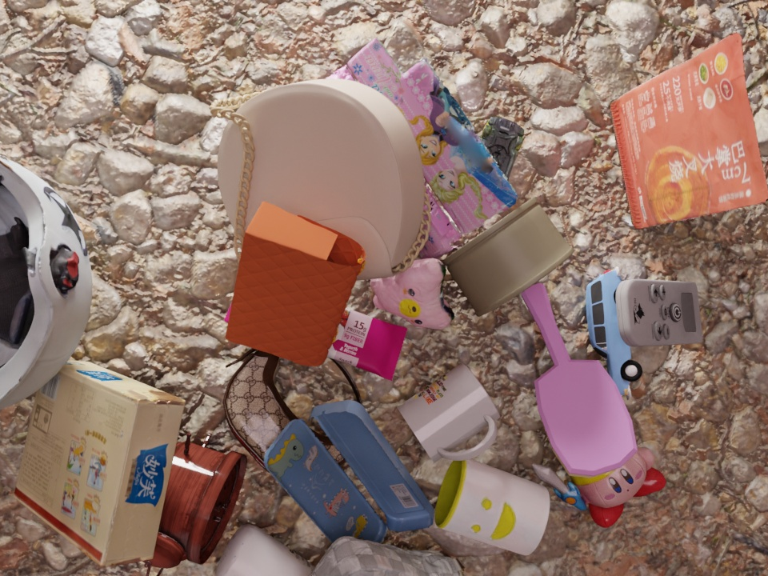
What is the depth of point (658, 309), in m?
0.83
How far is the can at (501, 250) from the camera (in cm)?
80.6
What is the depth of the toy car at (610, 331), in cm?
85.1
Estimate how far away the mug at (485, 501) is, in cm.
82.2
